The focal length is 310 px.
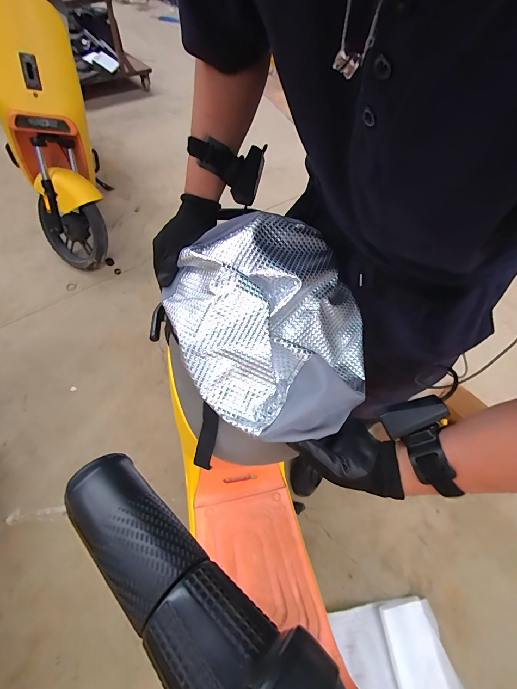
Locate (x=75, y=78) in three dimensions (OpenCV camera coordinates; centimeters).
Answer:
(-75.7, -110.2, 127.6)

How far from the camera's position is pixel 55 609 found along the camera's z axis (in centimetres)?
90.8

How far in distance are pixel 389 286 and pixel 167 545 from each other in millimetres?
419

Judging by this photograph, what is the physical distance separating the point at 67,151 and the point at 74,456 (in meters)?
1.345

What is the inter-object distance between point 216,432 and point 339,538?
2.639ft

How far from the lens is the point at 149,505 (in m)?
0.143

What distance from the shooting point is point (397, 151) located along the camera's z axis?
0.635 feet

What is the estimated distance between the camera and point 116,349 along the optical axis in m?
1.386

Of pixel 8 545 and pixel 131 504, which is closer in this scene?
pixel 131 504

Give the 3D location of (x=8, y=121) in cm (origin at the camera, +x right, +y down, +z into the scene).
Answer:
(-97.4, -87.2, 120.1)

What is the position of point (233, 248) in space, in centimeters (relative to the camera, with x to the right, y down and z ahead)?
(-3.2, -12.3, 39.8)

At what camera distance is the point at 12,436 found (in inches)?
44.72

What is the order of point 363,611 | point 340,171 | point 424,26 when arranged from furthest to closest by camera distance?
1. point 363,611
2. point 340,171
3. point 424,26

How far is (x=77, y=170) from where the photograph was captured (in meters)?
1.480

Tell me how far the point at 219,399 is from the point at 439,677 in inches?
39.85

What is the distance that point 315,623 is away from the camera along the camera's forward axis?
0.661 m

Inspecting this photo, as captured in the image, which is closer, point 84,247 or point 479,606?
point 479,606

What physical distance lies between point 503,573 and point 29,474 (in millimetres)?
1551

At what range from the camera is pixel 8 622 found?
0.859 metres

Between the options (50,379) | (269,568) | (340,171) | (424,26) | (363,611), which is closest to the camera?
(424,26)

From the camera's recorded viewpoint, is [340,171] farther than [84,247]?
No

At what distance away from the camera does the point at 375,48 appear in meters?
0.161

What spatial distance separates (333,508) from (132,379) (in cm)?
90.6
